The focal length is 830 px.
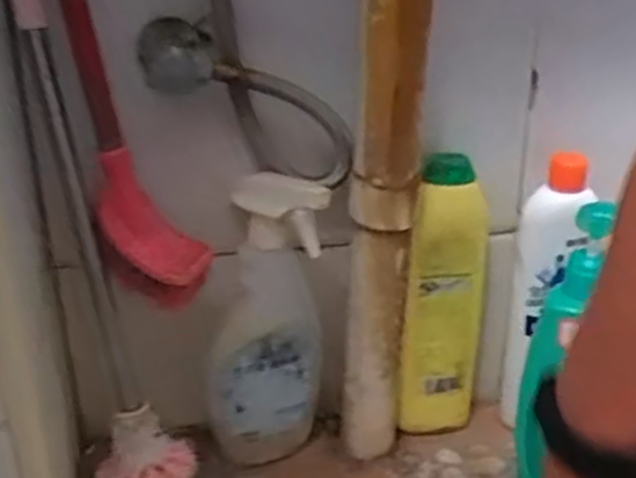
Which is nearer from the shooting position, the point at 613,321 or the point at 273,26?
the point at 613,321

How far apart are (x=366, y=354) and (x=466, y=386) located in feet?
0.382

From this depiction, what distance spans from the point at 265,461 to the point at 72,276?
22.8cm

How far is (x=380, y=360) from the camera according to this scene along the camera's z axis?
67.4 centimetres

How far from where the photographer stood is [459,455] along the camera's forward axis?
0.722 metres

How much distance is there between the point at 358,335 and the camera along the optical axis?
680 mm

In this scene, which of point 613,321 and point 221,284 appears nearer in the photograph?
point 613,321

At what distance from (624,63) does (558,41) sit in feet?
0.173

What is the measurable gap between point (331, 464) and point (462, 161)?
28.2 centimetres

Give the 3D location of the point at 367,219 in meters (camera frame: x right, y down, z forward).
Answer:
(0.037, -0.014, 0.612)

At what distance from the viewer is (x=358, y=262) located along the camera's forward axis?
0.643 metres

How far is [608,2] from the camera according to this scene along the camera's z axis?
61.9 cm

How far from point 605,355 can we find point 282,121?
1.317ft

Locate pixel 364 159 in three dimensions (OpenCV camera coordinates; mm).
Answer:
(34, -58, 604)

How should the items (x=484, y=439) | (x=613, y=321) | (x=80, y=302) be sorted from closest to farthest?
1. (x=613, y=321)
2. (x=80, y=302)
3. (x=484, y=439)

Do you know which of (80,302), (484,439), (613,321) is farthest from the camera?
(484,439)

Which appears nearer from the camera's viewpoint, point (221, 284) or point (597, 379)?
point (597, 379)

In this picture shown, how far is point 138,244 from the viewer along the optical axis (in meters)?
0.593

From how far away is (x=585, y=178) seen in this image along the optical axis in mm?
647

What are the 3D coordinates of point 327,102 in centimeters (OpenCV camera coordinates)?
(0.7, -10.1, 61.2)

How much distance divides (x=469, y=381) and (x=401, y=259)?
0.162 m

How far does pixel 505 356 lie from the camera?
769 millimetres

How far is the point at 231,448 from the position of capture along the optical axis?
0.696 metres
